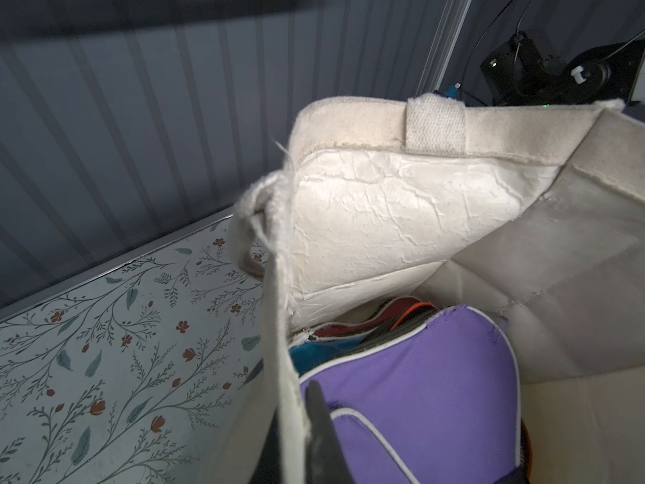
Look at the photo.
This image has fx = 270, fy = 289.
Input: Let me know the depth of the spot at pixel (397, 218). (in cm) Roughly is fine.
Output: 18 cm
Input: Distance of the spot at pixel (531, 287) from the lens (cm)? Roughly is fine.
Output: 24 cm
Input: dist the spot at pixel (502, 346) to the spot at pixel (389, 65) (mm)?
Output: 557 mm
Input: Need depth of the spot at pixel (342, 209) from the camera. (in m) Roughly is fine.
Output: 0.16 m
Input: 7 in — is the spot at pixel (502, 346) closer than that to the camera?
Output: nope
